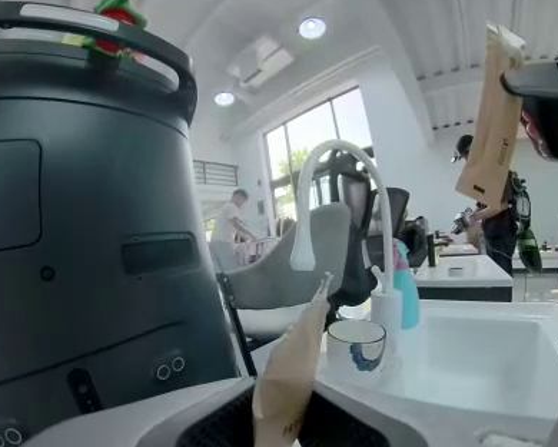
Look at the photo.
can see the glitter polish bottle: no
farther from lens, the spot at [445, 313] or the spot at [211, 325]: the spot at [445, 313]
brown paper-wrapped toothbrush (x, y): [286, 393]
